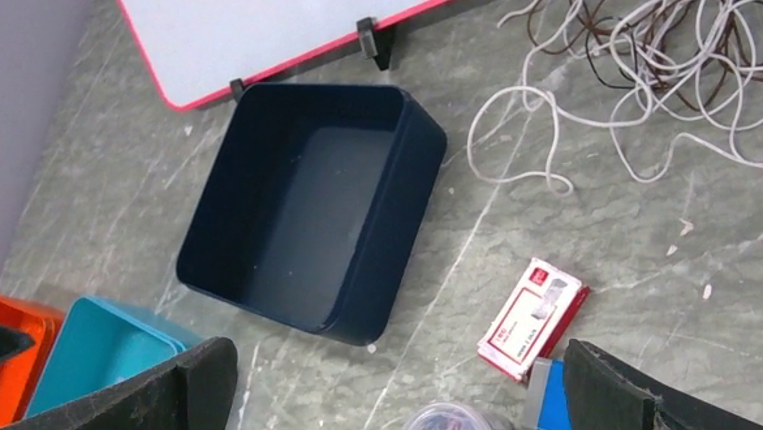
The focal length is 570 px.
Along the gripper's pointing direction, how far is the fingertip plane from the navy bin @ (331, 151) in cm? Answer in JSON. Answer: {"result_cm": 32.1}
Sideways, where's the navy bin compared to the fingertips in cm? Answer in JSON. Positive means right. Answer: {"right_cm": -7.3}
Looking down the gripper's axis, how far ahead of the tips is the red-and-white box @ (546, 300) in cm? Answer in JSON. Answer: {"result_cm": 13.2}
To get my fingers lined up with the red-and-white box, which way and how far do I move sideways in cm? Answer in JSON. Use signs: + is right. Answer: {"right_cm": 8.2}
